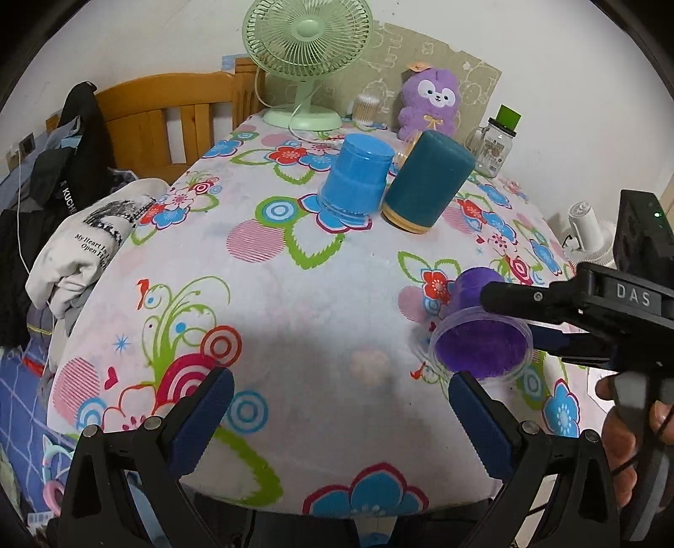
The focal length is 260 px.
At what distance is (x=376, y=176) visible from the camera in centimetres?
23.7

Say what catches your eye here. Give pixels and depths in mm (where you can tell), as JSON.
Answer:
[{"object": "teal cup", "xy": [426, 181], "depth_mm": 228}, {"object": "wooden chair", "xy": [169, 114], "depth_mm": 483}, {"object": "purple plush toy", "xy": [430, 106], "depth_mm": 427}, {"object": "glass jar", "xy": [493, 148]}, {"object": "green fan", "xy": [308, 55]}, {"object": "worktop", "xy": [295, 329], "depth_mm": 184}]

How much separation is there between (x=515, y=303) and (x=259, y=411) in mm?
163

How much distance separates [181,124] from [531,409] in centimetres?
89.9

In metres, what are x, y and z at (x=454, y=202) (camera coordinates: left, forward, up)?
(-0.179, 0.358, 0.142)

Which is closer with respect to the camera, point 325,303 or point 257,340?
point 257,340

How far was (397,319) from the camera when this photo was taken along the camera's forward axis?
0.207m

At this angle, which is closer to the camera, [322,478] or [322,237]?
[322,478]

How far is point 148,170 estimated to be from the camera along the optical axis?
601 mm

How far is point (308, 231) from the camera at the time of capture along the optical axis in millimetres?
249

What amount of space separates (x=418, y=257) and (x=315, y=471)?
217 mm

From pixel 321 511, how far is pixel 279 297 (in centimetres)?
15.5

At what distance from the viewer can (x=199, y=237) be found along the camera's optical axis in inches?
8.62

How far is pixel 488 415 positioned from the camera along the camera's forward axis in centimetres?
7.3

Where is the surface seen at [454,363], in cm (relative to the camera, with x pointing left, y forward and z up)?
(-8.5, 17.3, -5.1)

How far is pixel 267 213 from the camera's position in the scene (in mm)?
256

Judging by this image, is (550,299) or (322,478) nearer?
(550,299)

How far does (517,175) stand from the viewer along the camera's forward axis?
60.3 cm
